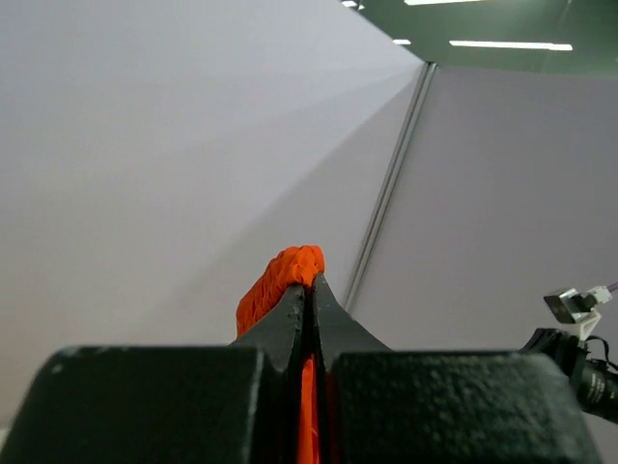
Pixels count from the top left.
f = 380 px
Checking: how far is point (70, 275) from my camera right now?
approximately 61.3 centimetres
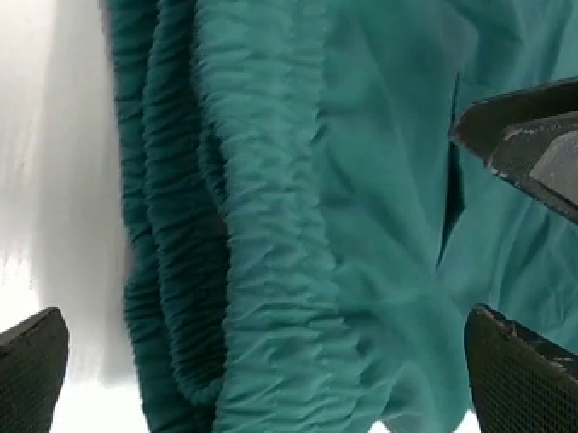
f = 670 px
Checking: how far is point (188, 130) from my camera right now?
approximately 18.2 centimetres
